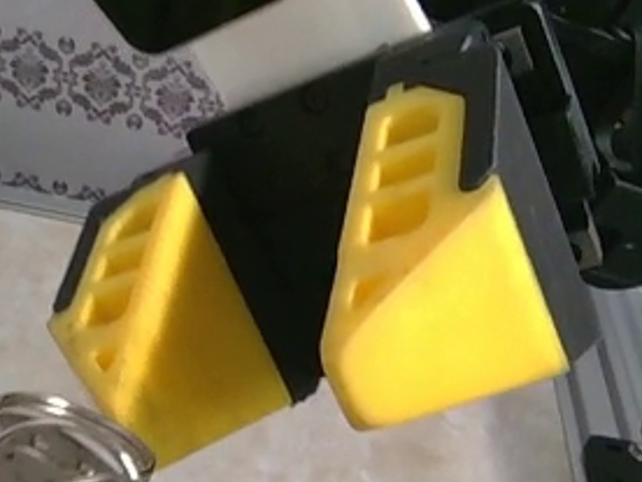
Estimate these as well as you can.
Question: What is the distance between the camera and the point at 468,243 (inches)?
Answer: About 5.3 in.

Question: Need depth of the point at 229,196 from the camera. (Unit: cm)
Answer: About 20.5 cm.

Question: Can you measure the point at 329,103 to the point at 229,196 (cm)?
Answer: About 3.0 cm.

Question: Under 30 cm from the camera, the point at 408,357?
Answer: Yep.

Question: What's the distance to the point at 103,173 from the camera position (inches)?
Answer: About 30.7 in.

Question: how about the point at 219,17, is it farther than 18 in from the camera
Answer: Nope.

